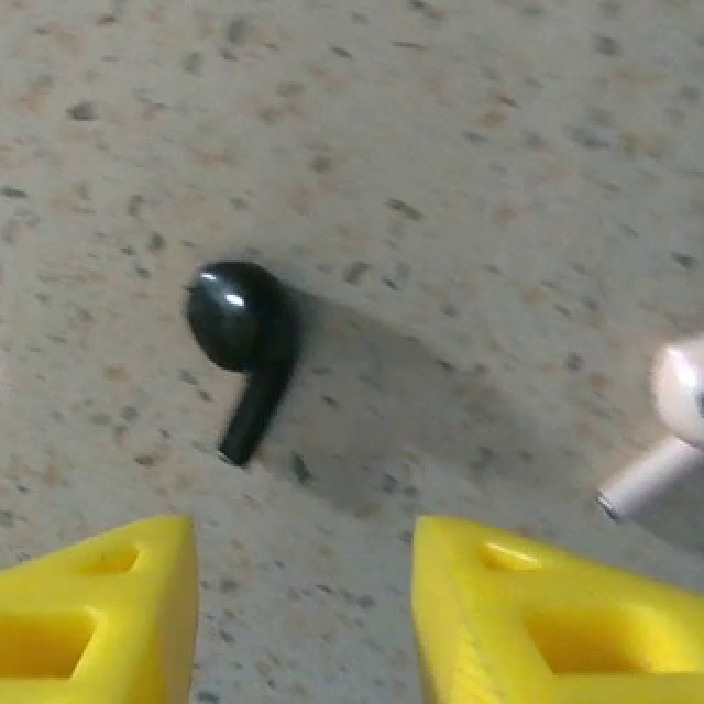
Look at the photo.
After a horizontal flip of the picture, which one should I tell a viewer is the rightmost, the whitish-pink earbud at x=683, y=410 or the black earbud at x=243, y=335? The black earbud.
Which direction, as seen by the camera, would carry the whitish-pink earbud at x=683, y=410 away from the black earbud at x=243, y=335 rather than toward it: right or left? Right.
